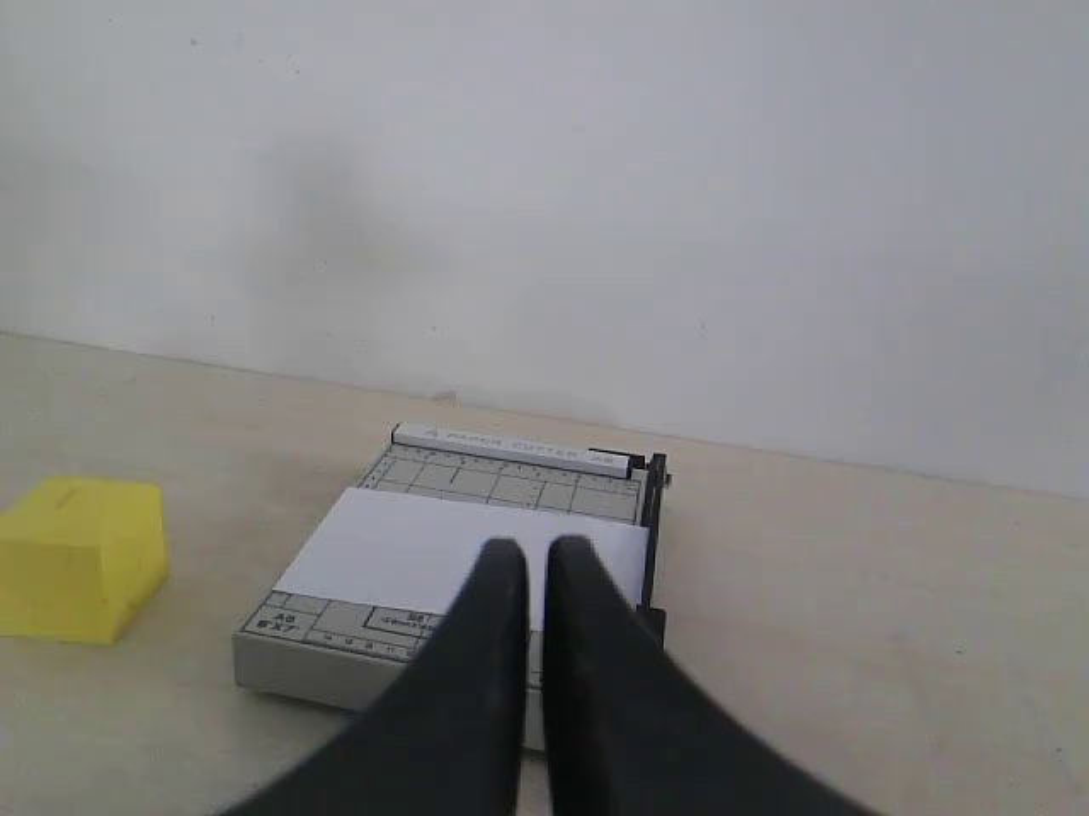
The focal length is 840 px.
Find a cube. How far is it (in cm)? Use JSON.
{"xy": [84, 558], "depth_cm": 41.5}
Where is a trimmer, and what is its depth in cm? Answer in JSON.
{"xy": [325, 660], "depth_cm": 38.5}
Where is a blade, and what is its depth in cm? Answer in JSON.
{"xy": [655, 519], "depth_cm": 48.8}
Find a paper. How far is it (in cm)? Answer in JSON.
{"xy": [427, 548], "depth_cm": 46.2}
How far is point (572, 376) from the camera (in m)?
0.71
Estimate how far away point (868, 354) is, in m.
0.64
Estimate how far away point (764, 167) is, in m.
0.61
